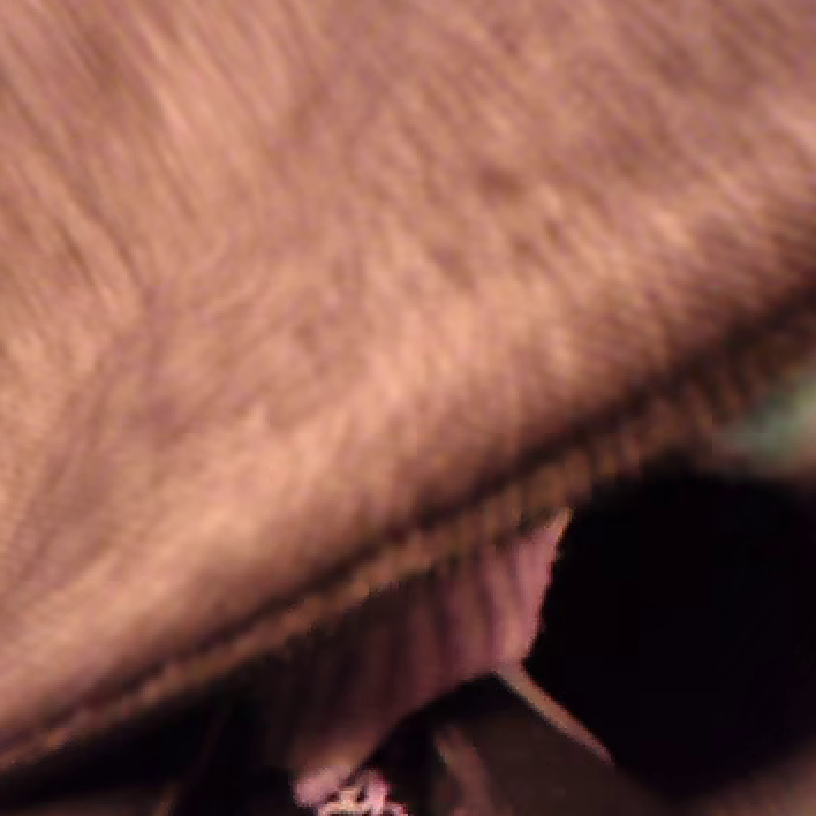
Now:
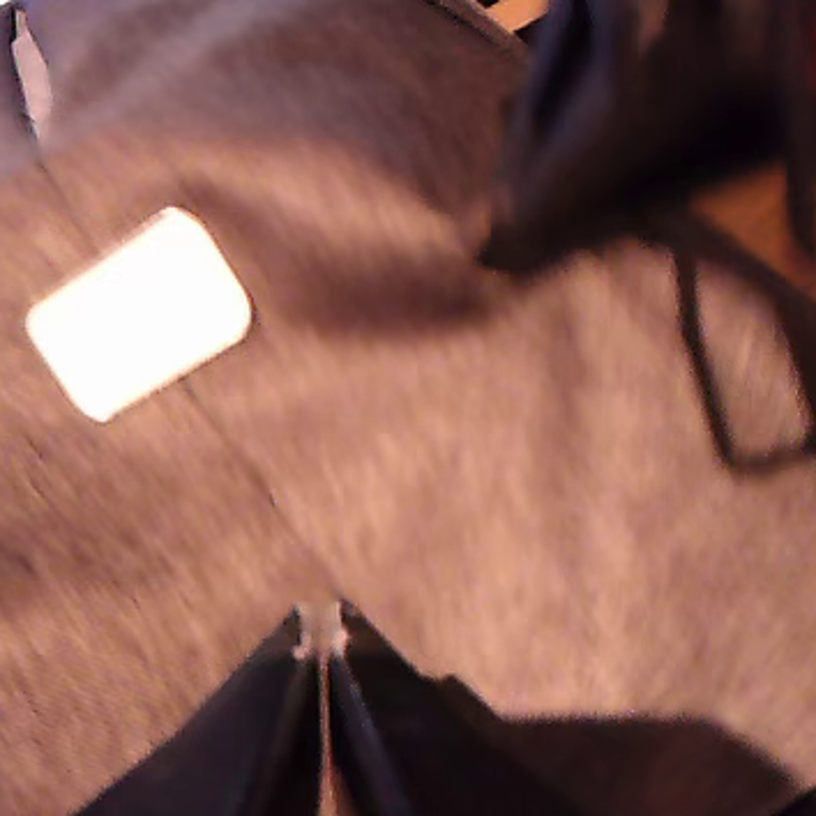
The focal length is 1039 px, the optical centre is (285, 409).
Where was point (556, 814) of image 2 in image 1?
on the gripper
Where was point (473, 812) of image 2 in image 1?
on the gripper
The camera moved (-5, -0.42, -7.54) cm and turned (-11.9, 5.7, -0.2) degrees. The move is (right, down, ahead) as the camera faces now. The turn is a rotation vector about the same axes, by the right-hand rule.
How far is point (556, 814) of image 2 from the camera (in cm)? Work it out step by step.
Match in image 1: it moves with the camera, so can't triangulate
Depth ≈ 8.1 cm
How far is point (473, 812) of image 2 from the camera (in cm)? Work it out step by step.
Match in image 1: it moves with the camera, so can't triangulate
Depth ≈ 8.1 cm
